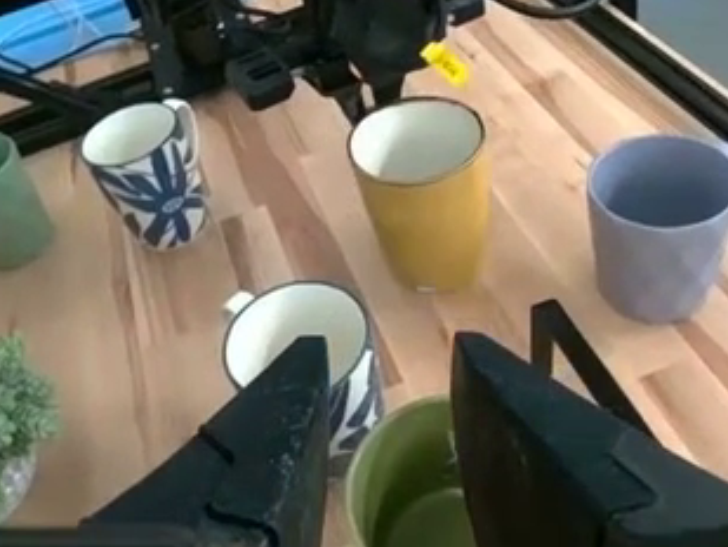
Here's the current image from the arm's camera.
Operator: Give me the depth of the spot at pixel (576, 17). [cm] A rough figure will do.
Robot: Approx. 79 cm.
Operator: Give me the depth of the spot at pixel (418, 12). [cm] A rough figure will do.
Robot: Approx. 45 cm.
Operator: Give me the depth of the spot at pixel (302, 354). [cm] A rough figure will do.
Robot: Approx. 10 cm.
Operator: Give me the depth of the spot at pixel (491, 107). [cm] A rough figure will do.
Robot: Approx. 72 cm.
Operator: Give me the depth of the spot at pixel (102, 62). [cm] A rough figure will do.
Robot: Approx. 92 cm.
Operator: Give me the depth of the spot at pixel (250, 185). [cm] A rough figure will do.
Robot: Approx. 71 cm.
